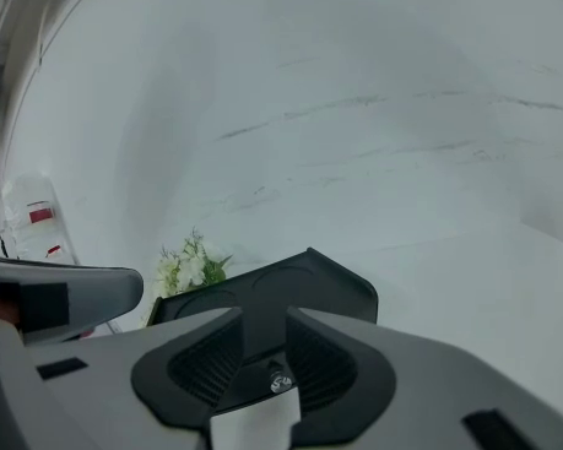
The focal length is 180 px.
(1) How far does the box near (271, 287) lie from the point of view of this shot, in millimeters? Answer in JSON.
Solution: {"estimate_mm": 231}
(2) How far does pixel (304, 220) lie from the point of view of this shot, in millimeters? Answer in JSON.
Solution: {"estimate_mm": 393}
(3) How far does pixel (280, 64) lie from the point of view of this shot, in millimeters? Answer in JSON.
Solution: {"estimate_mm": 297}
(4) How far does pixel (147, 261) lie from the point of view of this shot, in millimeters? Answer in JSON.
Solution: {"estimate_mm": 523}
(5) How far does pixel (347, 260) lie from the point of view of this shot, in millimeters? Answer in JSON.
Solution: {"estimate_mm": 403}
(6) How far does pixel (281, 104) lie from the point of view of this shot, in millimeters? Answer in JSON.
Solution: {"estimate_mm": 325}
